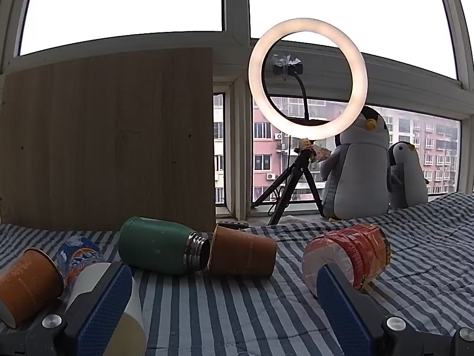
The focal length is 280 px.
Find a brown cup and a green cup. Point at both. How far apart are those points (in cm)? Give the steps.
Brown cup: pixel (31, 283), depth ≈ 24.1 cm
Green cup: pixel (150, 244), depth ≈ 36.8 cm
Gap in the image plane ≈ 11.7 cm
Depth gap = 36.8 - 24.1 = 12.7 cm
Total distance = √(gap in the image plane² + depth gap²) = √(11.7² + 12.7²) = 17.3 cm
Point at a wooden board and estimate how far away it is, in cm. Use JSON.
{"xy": [103, 139], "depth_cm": 56.0}
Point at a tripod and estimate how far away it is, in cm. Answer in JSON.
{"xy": [300, 167], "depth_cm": 59.9}
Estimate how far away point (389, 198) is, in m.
0.669
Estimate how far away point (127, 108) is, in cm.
56.1
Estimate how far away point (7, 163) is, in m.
0.539
